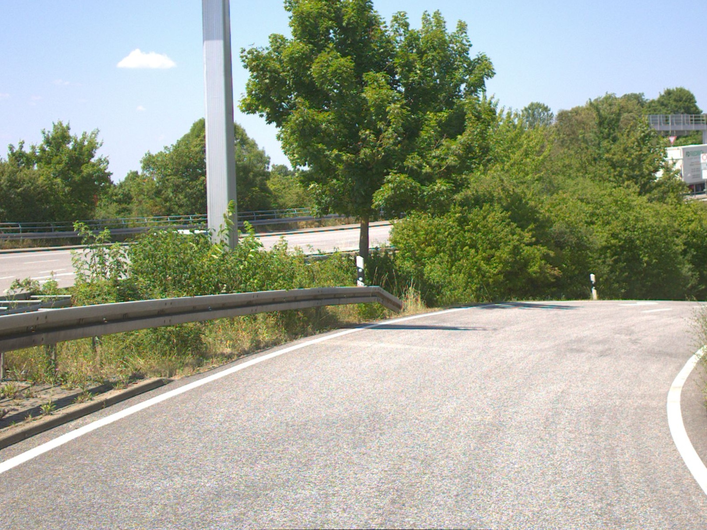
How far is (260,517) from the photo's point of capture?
323 inches

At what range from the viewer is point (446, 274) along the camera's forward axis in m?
40.2

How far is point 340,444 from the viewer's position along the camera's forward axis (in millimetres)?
11223

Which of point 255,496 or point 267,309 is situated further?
point 267,309

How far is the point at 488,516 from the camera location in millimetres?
8285

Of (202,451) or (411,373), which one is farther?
(411,373)

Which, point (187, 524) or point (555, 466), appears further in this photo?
point (555, 466)

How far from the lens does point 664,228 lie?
54683 mm

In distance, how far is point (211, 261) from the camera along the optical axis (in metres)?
21.5

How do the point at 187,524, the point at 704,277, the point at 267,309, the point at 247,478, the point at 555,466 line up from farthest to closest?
the point at 704,277
the point at 267,309
the point at 555,466
the point at 247,478
the point at 187,524

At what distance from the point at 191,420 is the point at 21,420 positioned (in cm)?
146

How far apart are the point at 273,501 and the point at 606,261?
42336 mm

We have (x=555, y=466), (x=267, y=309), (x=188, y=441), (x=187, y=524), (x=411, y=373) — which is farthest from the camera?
(x=267, y=309)

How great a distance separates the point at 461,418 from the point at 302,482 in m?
3.77

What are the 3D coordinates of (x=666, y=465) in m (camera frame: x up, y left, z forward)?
(-1.40, -2.19, 10.61)

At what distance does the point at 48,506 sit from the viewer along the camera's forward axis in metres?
8.43

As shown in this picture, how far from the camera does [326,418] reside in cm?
1278

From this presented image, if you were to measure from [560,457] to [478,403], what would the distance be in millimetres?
3325

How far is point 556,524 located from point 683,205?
57.3m

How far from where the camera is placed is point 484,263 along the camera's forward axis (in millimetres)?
42002

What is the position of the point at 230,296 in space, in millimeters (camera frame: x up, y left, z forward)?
(-444, 1749, 21604)

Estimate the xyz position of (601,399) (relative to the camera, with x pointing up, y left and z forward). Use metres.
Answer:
(-1.32, -2.44, 14.88)

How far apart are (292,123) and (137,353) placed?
2029 cm
